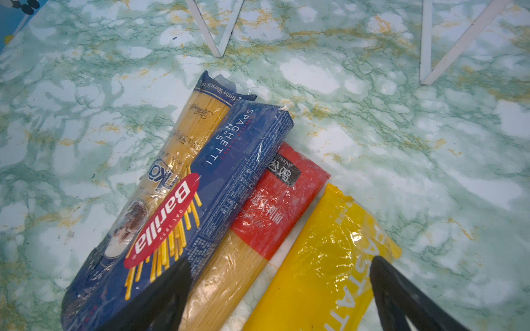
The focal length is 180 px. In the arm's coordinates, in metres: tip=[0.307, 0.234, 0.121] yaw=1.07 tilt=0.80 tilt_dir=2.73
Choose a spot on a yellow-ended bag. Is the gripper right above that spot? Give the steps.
Yellow-ended bag: pixel (319, 294)
Spot straight below the gripper: (287, 246)
Offset right in the picture ≈ 0.027 m
Offset up in the picture ≈ -0.033 m
Picture right, in the arm's axes = (cos(yaw), sin(yaw)) = (cos(1.07), sin(1.07)) = (0.480, 0.877)
Picture up, in the arm's axes = (-sin(yaw), cos(yaw)) = (-0.877, 0.480)
Move = offset right · picture right + offset up · picture up = 0.027 · (0.480, 0.877) + (-0.033) · (-0.877, 0.480) = (0.042, 0.008) m
Target = tip + move = (0.307, 0.234) + (0.042, 0.008) = (0.349, 0.242) m
Distance to move = √(0.042² + 0.008²) = 0.043 m
Lined up (within 0.02 m)? 0.043 ≥ 0.02, so no
